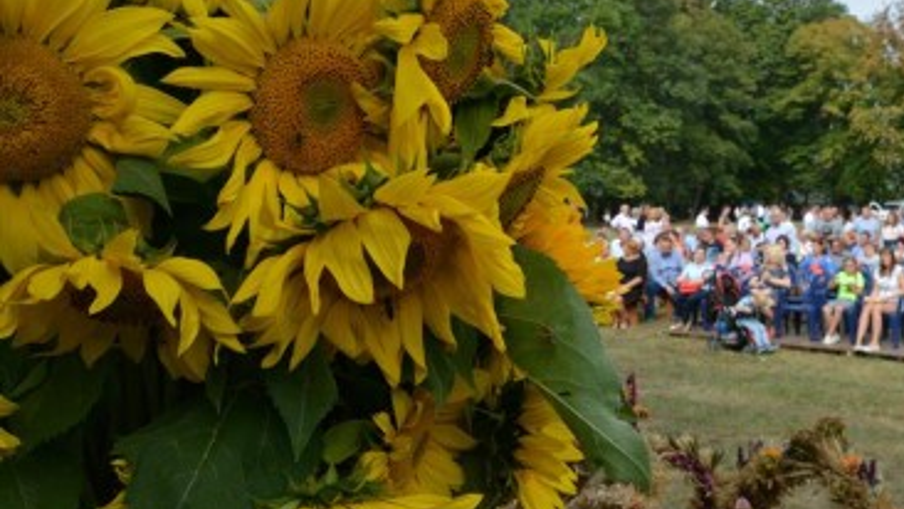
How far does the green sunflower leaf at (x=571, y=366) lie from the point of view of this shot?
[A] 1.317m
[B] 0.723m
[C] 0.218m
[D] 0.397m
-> A
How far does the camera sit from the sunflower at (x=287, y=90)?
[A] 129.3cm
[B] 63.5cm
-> A
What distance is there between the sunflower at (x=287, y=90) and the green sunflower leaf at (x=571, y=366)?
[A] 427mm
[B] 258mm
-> B
